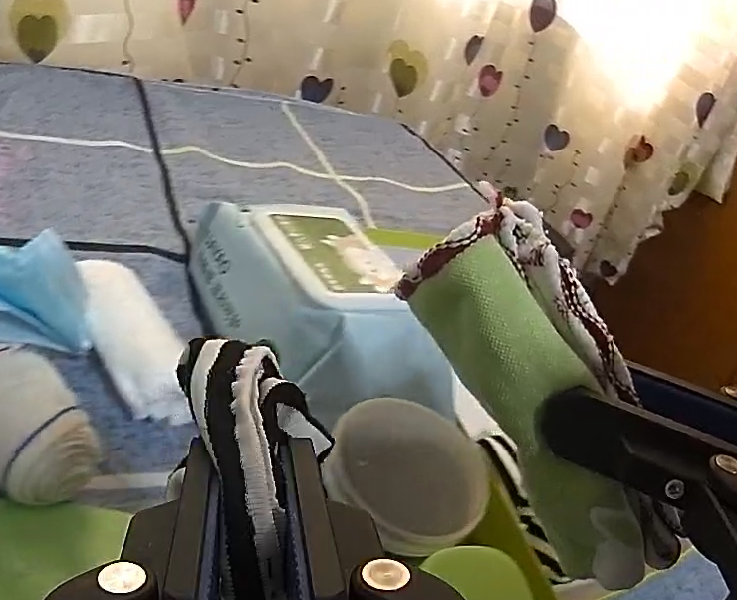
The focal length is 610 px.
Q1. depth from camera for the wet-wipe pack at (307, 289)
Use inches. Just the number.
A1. 10.9

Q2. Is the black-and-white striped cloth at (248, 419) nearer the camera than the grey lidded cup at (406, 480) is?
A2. Yes.

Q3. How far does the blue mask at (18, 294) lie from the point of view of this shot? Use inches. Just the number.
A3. 8.1

